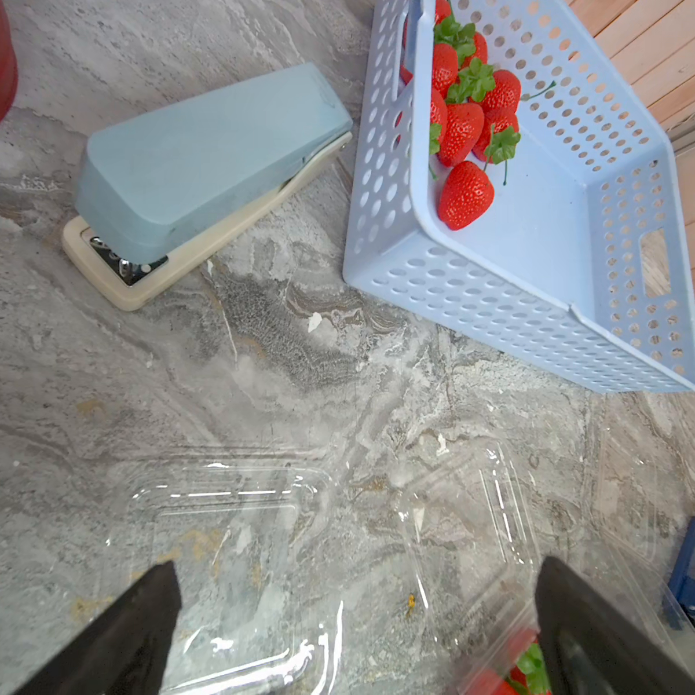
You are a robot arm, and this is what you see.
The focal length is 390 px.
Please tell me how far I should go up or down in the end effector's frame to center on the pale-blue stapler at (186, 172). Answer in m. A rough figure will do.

0.08 metres up.

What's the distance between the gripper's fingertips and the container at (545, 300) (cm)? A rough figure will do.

Roughly 18 centimetres.

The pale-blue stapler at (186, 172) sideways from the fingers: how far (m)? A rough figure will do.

0.06 metres left.

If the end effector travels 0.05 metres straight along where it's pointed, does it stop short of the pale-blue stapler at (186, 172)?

Yes.

